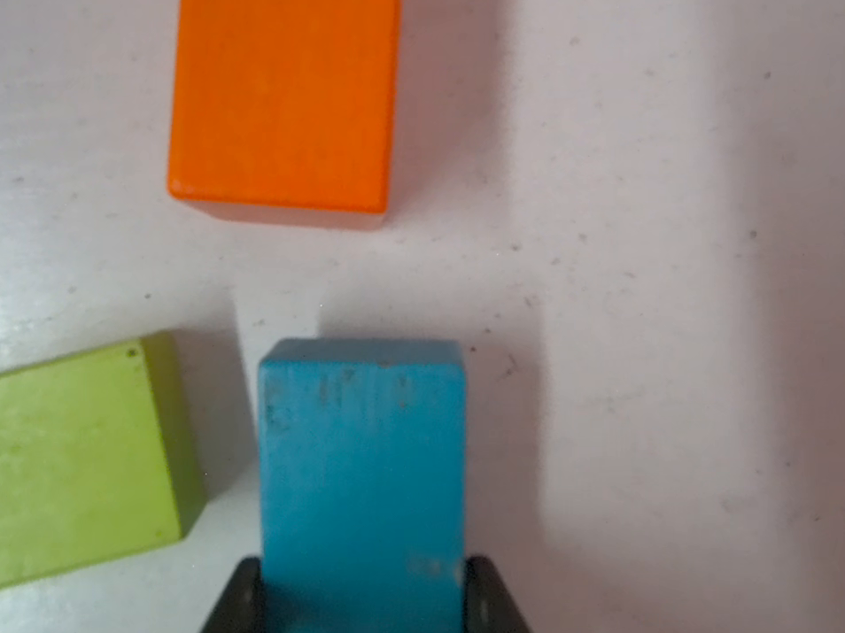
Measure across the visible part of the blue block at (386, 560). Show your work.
Real size ≈ 2.8 cm
Edges: (262, 560), (462, 560)
Size in pixels = 462 − 262 = 200 px
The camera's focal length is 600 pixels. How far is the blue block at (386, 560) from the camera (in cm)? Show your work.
Depth = focal length × real size ÷ size in pixels = 600 × 2.8 ÷ 200 = 8.4 cm
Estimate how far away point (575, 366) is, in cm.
10.7
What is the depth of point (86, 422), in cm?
9.1
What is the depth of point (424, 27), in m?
0.11
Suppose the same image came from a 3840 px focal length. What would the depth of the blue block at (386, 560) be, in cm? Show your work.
Depth = focal length × real size ÷ size in pixels = 3840 × 2.8 ÷ 200 = 53.8 cm
